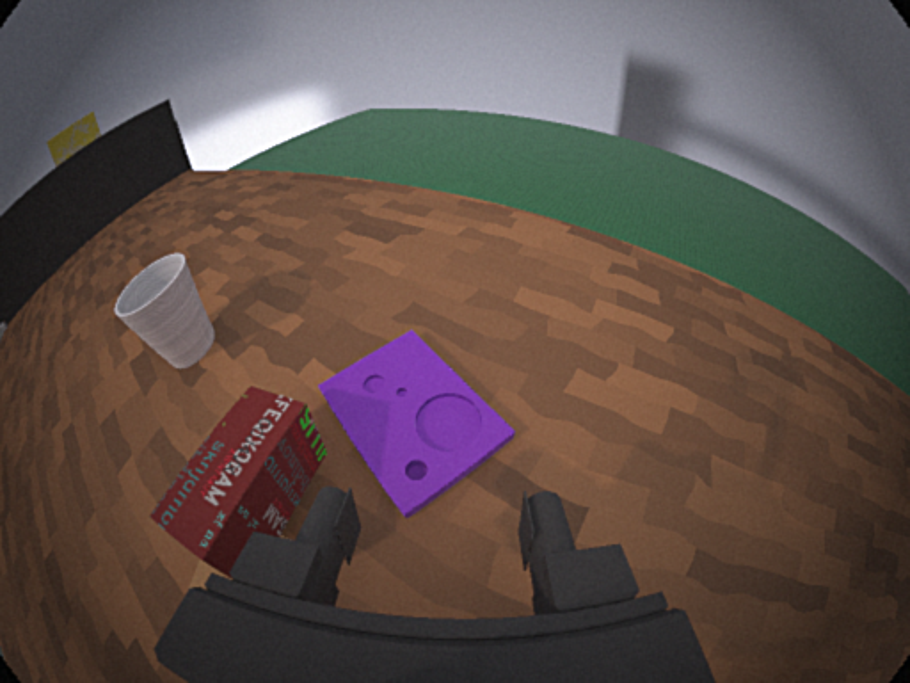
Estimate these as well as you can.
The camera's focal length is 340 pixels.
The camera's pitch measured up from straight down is 42°.
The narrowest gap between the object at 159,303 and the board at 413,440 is 143 mm.
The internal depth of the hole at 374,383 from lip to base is 3 mm.
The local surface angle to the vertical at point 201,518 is 78°.
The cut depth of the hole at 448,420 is 4 mm.
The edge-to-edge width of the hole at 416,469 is 13 mm.
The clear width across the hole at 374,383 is 15 mm.
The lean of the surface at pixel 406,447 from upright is 90°.
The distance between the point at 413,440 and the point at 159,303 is 228 mm.
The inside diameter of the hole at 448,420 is 41 mm.
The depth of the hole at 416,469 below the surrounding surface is 9 mm.
